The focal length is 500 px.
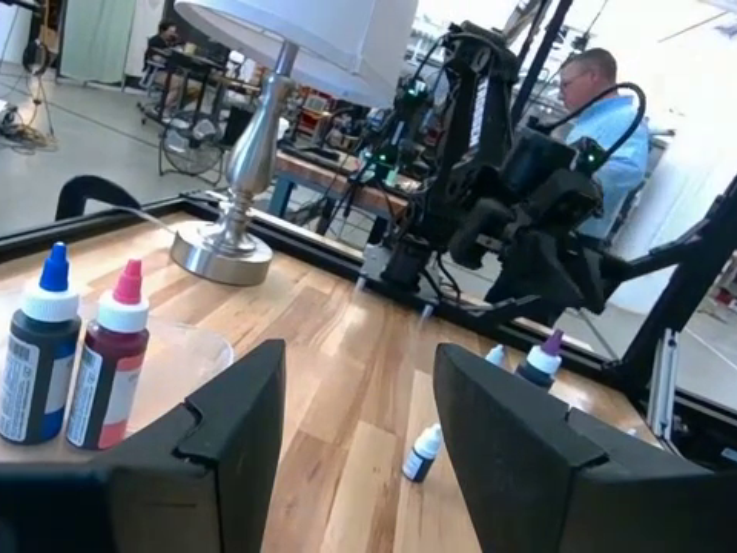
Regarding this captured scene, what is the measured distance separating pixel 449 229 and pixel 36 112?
458.3cm

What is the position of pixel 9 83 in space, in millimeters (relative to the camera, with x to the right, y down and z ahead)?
(-3346, -1805, 4344)

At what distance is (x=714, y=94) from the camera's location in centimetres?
425.1

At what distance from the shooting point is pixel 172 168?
4130mm

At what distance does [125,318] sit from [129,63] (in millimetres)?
5917

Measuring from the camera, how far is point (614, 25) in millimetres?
4599

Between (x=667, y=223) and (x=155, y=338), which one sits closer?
(x=155, y=338)

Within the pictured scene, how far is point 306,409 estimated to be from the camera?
424mm

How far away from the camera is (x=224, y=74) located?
4679mm

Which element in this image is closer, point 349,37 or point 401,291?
point 349,37

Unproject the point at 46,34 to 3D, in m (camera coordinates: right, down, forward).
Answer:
(-2.922, -2.204, 4.263)

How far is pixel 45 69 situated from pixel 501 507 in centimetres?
581.2

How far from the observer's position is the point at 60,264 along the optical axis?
24.7cm

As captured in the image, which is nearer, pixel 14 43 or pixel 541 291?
pixel 541 291

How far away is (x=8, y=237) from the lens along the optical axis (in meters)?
0.460

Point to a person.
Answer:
(591, 92)

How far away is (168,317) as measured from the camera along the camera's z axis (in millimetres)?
473

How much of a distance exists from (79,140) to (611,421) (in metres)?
4.676
